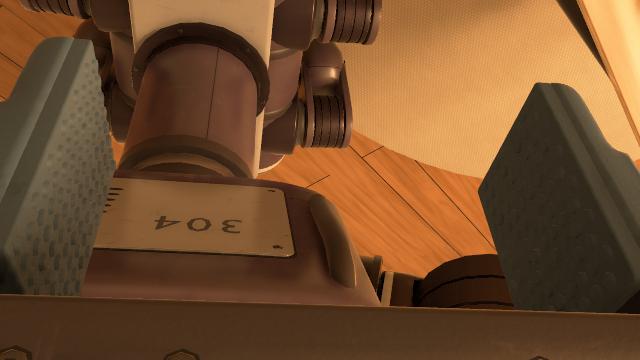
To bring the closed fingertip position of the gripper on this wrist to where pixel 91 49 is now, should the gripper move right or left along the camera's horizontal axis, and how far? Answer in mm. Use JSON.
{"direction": "left", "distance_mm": 44}

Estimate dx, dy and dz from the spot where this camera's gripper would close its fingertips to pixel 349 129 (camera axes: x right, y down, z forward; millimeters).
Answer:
(53, -75, 829)

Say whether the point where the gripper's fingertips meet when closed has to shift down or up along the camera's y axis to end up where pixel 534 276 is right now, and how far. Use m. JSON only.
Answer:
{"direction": "down", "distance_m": 0.033}

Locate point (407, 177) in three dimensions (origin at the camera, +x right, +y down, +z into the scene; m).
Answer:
(0.297, -0.008, 1.865)

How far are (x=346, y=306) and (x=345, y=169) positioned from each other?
175.4 centimetres

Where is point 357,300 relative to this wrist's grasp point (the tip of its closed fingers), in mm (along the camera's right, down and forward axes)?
(21, 76, 159)

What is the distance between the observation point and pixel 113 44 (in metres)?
0.828

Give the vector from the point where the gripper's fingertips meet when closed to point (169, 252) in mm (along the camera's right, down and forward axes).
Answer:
(-84, 54, 179)

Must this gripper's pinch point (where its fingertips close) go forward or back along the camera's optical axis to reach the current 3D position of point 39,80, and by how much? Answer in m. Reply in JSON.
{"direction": "back", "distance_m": 0.032}

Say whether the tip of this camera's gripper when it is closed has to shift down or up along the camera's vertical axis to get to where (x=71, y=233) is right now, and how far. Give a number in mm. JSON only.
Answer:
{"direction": "down", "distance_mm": 23}

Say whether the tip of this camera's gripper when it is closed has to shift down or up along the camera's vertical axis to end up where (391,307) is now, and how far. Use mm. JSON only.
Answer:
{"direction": "down", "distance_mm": 29}

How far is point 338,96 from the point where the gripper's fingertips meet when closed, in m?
0.864

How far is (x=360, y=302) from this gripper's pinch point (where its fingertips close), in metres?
0.179

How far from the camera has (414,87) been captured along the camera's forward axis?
62.03 inches

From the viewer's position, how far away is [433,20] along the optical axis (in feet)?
4.650

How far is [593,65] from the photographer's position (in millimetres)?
1549

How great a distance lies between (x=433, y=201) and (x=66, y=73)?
75.64 inches

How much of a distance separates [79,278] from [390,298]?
0.290 m

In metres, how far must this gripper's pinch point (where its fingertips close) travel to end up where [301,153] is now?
1.628

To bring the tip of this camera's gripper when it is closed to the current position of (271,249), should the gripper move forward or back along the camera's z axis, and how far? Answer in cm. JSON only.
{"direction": "forward", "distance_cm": 19.4}
